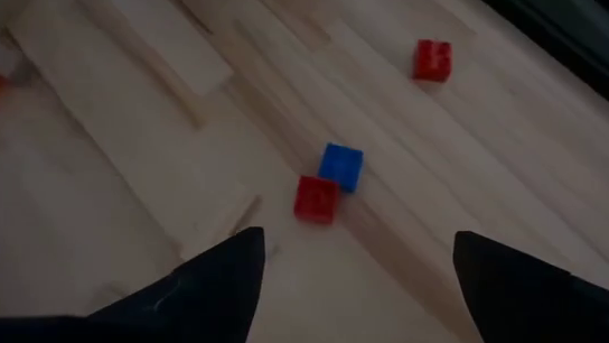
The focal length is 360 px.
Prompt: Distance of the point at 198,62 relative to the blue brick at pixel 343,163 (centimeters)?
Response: Approximately 17.5 centimeters.

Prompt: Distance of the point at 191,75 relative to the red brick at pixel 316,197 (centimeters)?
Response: Approximately 17.2 centimeters.

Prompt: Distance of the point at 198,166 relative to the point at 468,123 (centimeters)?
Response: Approximately 24.6 centimeters.

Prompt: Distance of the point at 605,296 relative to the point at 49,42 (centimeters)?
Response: Approximately 45.1 centimeters.

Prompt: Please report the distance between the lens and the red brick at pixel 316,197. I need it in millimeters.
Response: Somewhere near 285 millimeters.

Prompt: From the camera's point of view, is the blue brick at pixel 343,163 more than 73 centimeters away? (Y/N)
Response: N

